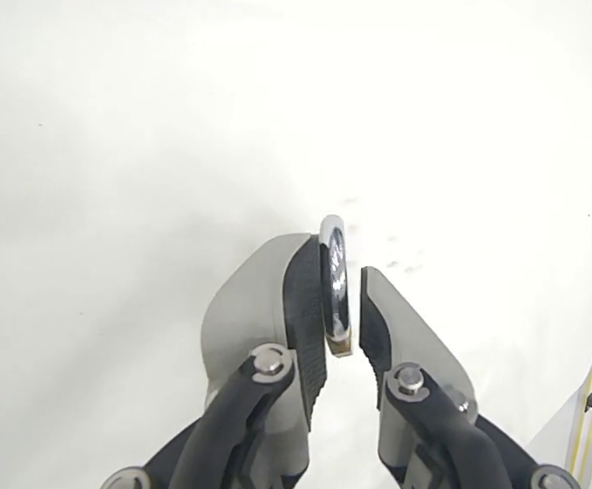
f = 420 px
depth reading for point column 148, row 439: 6.3 inches.
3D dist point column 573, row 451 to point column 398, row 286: 139.5 inches.
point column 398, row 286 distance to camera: 8.9 inches.
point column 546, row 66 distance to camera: 10.6 inches.
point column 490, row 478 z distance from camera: 2.4 inches.
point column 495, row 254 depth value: 11.3 inches.
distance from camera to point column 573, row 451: 106.9 inches.
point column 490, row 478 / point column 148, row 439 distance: 5.4 inches.
